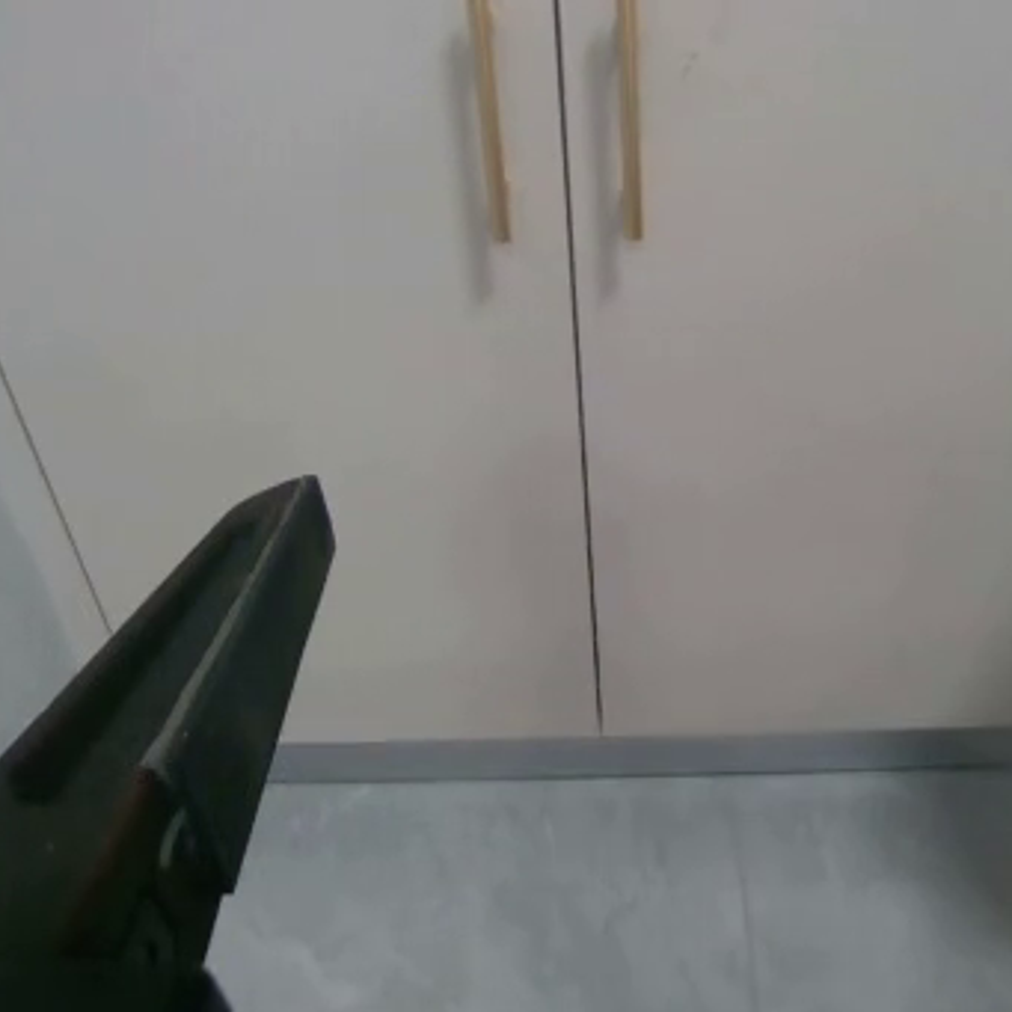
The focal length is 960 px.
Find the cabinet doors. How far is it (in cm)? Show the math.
Location: (565, 327)
Edges: (8, 380), (574, 347)
Span in the image = √((574 − 8)² + (380 − 347)²) = 567 px
Actual span ≈ 37.6 cm
Distance from the camera = focal length × actual span / span in the image = 960 × 37.6 / 567 = 63.7 cm
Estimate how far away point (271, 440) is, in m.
0.659
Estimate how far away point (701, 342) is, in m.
0.618
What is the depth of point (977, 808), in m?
0.886
